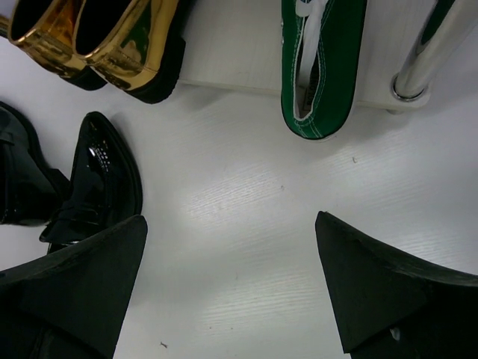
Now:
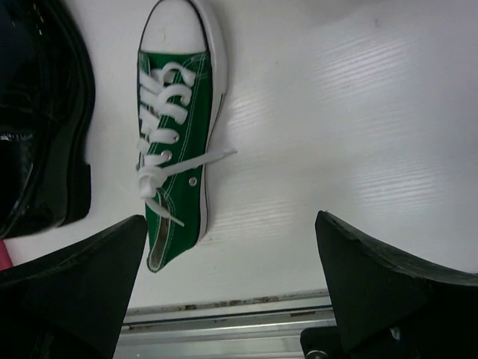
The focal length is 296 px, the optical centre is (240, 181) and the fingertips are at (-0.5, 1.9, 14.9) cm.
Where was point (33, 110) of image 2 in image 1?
[98, 223]
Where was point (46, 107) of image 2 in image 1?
[107, 219]
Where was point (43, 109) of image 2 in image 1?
[105, 222]
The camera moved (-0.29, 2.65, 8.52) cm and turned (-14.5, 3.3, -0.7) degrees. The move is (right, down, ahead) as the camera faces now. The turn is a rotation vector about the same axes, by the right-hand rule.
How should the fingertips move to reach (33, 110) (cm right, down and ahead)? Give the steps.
In image 1: (98, 223)
Lens distortion: small
With the camera's turn undone = (98, 223) rotated by (14.5, -3.3, 0.7) degrees = (77, 146)
Disparity in x = 77 - 33 = 44 px
Pixels from centre = 77 - 240 = -163 px
Depth = (focal length × move right - pixels from centre × move ahead) / disparity = (296 × (-0.29) - (-163) × 8.52) / 44 = (-85.84 - (-1388.76)) / 44 = 1302.92 / 44 = 29.6 cm
Right of the camera ≈ -21.0 cm
Down from the camera ≈ -7.2 cm
From the fingertips = (right, down, depth) - fingertips = (-21.0, -7.2, 29.6) - (-0.5, 1.9, 14.9) = (-20.5, -9.1, 14.7) cm
Between the fingers? no
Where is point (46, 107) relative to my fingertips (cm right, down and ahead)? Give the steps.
In image 1: (107, 219)
Lens distortion: small
With the camera's turn undone = (107, 219) rotated by (14.5, -3.3, 0.7) degrees = (86, 142)
Disparity in x = 86 - 46 = 40 px
Pixels from centre = 86 - 240 = -154 px
Depth = (focal length × move right - pixels from centre × move ahead) / disparity = (296 × (-0.29) - (-154) × 8.52) / 40 = (-85.84 - (-1312.08)) / 40 = 1226.24 / 40 = 30.7 cm
Right of the camera ≈ -20.3 cm
Down from the camera ≈ -7.9 cm
From the fingertips = (right, down, depth) - fingertips = (-20.3, -7.9, 30.7) - (-0.5, 1.9, 14.9) = (-19.8, -9.8, 15.8) cm
Between the fingers? no
